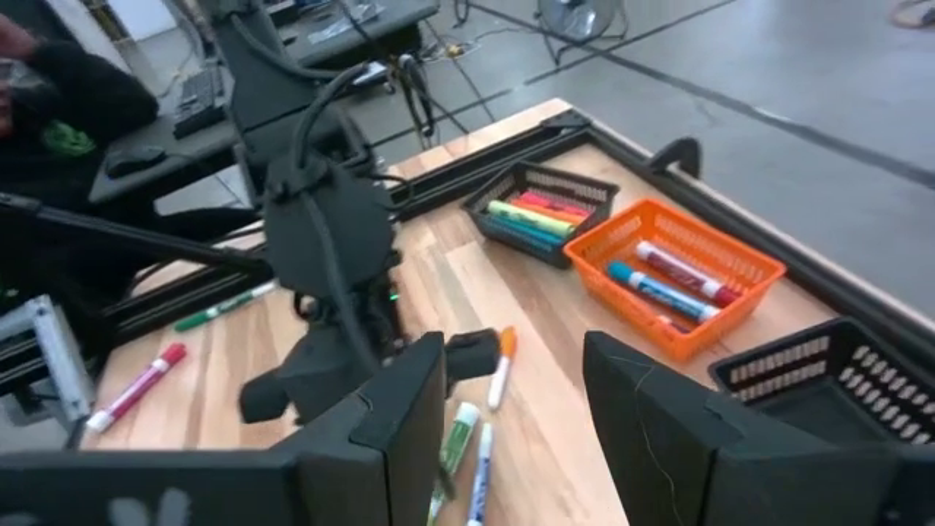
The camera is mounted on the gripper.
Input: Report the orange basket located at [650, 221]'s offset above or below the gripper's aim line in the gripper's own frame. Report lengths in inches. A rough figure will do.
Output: 3 in down
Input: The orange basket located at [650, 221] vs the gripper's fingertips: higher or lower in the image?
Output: higher
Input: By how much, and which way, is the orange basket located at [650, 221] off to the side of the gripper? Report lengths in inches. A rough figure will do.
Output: 7 in right
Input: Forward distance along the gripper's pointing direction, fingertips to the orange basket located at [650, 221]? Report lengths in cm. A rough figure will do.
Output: roughly 38 cm
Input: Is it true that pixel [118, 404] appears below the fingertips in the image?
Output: yes
